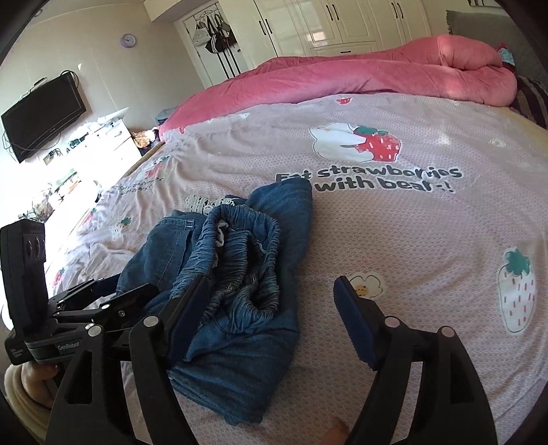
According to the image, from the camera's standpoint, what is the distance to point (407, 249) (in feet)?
0.51

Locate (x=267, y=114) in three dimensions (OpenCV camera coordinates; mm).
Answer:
(-18, -291, 520)

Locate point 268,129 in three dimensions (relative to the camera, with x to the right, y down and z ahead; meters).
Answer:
(-0.012, -0.208, 0.441)

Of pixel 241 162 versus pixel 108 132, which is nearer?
pixel 241 162

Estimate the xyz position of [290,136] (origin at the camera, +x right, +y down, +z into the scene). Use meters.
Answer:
(0.032, -0.164, 0.379)

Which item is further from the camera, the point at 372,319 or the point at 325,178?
the point at 325,178

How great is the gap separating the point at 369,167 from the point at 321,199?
0.09 meters

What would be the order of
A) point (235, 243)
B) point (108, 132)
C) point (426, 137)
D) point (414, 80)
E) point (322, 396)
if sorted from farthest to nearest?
point (108, 132) → point (414, 80) → point (426, 137) → point (235, 243) → point (322, 396)

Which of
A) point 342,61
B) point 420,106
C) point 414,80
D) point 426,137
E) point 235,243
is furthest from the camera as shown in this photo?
point 342,61

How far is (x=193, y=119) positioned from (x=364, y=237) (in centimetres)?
77.0

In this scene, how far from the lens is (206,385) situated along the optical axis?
0.10 m

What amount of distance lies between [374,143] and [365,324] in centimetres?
28.9

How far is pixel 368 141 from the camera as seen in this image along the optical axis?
0.949 ft

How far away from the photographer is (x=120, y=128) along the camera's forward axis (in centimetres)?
124.9

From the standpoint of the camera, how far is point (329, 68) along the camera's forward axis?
0.48 m

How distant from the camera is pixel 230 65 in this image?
255.6 centimetres

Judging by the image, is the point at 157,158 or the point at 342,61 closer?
the point at 342,61

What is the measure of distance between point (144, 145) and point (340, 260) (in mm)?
1905

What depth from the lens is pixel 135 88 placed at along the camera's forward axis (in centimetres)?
162.9

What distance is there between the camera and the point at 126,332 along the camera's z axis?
0.07 m

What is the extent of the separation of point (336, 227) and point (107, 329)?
0.688ft

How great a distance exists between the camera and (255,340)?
12.6 cm

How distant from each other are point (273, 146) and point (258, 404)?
14.71 inches
